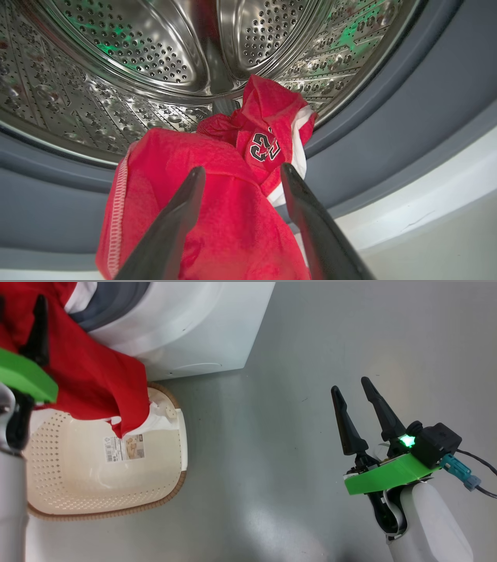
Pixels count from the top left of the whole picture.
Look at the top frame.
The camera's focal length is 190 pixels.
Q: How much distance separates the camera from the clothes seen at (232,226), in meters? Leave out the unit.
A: 0.135
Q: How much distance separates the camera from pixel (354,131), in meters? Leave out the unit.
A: 0.148
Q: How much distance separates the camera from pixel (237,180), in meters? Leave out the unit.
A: 0.156
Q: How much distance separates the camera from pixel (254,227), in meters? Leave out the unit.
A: 0.133
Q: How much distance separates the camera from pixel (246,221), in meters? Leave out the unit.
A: 0.138
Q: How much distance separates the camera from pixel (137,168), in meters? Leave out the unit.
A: 0.163
